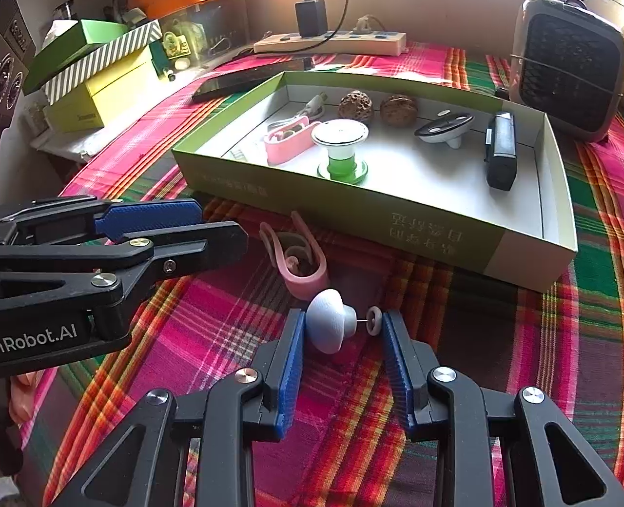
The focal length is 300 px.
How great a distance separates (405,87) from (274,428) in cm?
24.3

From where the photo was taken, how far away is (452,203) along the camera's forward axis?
0.532ft

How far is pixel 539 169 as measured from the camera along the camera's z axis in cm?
16.2

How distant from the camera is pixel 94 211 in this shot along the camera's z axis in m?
0.120

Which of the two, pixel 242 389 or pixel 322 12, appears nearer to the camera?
pixel 242 389

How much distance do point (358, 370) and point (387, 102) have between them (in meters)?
0.193

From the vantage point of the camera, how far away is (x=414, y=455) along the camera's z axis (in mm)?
91

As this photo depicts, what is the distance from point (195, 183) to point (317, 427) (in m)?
0.168

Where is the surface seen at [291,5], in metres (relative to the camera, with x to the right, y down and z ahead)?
(-0.060, -0.524, 0.478)

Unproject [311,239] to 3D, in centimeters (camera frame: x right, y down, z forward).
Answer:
(0.0, -0.7, 14.2)

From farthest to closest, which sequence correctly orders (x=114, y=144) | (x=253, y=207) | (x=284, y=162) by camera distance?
(x=114, y=144) → (x=284, y=162) → (x=253, y=207)

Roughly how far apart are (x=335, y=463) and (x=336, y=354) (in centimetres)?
4.7

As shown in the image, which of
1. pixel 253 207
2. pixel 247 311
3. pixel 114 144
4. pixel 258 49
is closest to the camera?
pixel 247 311

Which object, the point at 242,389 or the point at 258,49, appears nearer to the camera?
the point at 242,389

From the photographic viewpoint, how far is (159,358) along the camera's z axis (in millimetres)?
133

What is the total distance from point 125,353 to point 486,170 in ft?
0.824

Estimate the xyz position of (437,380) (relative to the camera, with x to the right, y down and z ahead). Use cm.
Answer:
(3.3, 3.6, 7.2)

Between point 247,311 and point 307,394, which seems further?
point 247,311

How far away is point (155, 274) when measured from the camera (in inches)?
3.54

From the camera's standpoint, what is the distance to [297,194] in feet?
0.497

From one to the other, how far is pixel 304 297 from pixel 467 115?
17.3 centimetres

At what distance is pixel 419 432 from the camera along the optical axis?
64mm

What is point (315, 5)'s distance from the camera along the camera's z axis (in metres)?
0.352
